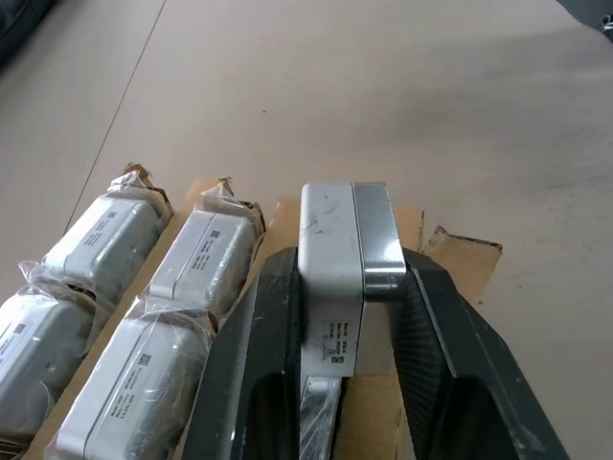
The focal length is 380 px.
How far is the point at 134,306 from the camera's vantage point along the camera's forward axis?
120mm

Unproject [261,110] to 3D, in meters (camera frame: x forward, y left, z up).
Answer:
(0.249, 0.029, 0.081)

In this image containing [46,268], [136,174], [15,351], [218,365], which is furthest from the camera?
[136,174]

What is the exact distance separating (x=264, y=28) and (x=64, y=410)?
311 millimetres

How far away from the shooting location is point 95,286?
130mm

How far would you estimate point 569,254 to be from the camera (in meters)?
0.169

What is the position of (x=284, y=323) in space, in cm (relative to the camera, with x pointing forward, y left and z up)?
(6.4, 0.4, -1.5)

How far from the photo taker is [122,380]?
104 mm

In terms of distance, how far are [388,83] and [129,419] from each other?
0.807ft

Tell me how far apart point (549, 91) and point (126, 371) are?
0.280m

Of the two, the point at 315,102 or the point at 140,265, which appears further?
the point at 315,102

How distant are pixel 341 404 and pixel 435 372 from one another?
0.181 ft

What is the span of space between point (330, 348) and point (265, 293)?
23 millimetres

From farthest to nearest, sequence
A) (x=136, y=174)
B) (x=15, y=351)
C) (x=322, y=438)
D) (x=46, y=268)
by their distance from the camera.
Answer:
(x=136, y=174), (x=46, y=268), (x=15, y=351), (x=322, y=438)

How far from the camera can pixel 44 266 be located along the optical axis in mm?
133

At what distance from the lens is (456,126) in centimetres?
22.9

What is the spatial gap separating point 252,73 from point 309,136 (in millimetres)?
85

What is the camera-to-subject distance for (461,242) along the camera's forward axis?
130 mm

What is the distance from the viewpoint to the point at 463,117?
233mm

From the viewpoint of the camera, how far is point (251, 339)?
0.063 metres

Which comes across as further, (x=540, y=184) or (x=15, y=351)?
(x=540, y=184)

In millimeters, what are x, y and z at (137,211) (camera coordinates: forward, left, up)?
(150, 67, 9)

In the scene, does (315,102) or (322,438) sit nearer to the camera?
(322,438)
